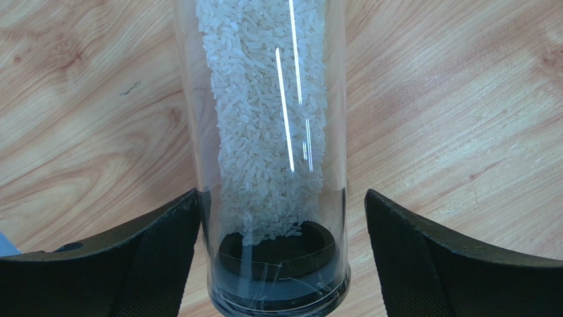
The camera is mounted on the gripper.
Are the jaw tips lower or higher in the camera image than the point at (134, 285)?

Higher

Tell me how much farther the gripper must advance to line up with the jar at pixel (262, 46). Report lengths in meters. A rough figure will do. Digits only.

0.02

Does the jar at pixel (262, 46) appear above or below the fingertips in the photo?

Above

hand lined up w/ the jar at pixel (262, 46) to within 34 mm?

No

